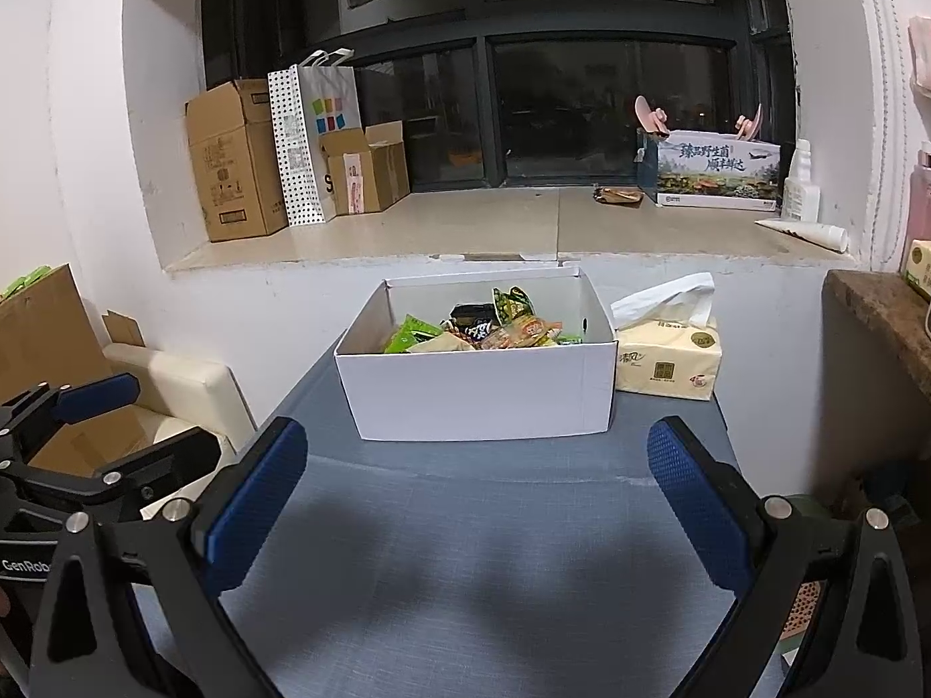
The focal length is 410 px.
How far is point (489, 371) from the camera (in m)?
0.399
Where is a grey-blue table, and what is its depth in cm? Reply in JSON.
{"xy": [481, 563], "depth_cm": 30.3}
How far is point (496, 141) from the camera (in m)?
1.064
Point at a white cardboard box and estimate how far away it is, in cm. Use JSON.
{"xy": [481, 392], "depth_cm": 41.2}
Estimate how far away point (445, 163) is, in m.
1.138
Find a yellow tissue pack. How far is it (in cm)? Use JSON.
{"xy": [668, 362], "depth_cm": 44.2}
